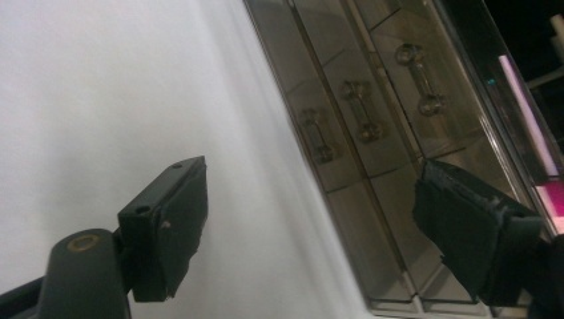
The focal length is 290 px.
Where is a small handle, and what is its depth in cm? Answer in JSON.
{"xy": [323, 152], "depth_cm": 18.3}
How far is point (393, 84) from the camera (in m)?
0.143
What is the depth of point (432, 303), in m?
0.154
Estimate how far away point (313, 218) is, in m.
0.179
